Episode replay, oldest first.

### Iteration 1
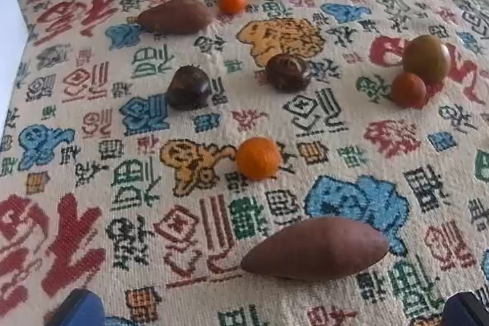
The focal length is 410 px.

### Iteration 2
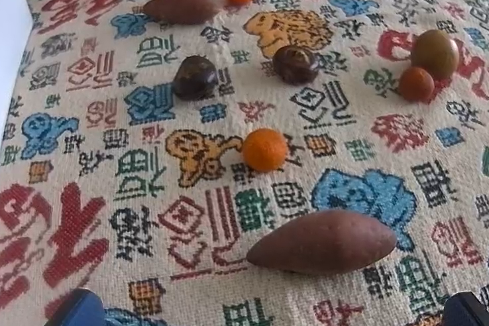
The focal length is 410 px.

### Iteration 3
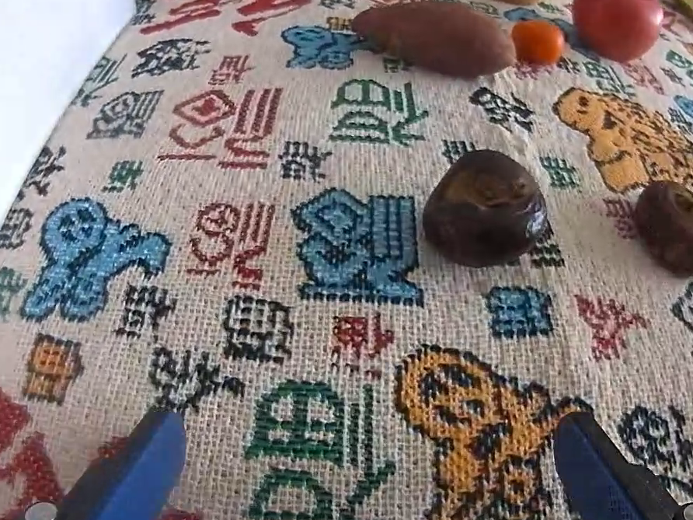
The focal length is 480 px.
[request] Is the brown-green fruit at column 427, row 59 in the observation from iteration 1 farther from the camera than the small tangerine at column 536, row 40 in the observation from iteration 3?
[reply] yes
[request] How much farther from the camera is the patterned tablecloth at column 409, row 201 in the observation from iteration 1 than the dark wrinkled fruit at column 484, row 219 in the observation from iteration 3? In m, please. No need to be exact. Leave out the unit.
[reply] 0.14
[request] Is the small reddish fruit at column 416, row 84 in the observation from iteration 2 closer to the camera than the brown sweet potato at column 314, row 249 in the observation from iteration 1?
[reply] no
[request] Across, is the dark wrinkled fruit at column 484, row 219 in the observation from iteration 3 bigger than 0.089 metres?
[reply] no
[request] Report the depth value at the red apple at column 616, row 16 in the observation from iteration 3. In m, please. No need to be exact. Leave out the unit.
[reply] 0.25
